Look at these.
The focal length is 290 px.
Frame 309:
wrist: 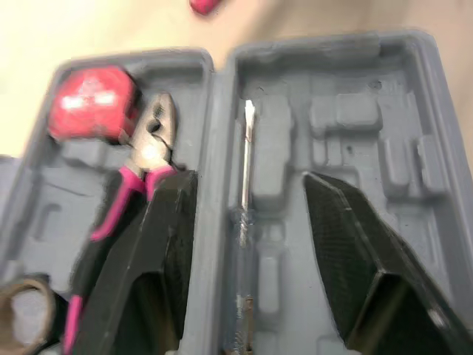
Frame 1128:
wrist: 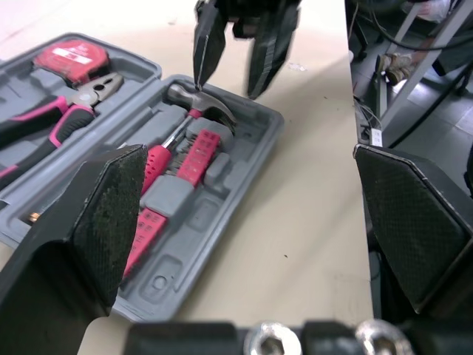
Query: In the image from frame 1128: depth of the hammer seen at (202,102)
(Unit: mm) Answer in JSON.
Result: {"answer_mm": 262}
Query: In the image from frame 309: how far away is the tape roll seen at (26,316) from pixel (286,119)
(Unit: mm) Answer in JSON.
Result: {"answer_mm": 176}
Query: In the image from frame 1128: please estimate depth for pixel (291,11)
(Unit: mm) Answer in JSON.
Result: {"answer_mm": 186}
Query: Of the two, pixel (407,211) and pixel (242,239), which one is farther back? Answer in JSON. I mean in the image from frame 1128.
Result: {"answer": "pixel (242,239)"}
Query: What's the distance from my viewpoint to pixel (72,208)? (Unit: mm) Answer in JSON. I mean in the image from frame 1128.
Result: {"answer_mm": 59}
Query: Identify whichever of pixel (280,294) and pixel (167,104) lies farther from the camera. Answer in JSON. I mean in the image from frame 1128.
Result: {"answer": "pixel (167,104)"}
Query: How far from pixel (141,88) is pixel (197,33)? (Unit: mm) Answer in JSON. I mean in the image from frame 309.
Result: {"answer_mm": 65}
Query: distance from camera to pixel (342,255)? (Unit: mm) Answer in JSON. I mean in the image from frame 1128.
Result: {"answer_mm": 189}
